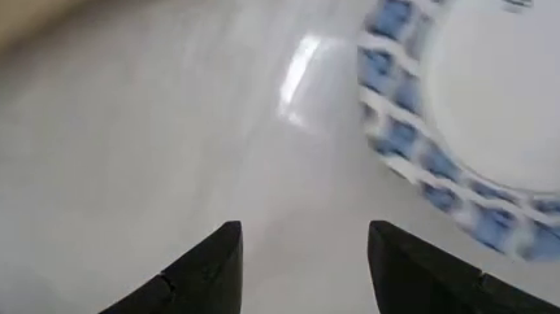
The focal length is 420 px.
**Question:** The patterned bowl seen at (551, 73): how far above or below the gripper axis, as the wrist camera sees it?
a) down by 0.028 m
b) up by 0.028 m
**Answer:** b

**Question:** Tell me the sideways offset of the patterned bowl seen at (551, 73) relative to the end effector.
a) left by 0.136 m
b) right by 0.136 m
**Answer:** b

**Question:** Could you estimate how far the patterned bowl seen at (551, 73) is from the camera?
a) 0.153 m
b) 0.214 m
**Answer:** b

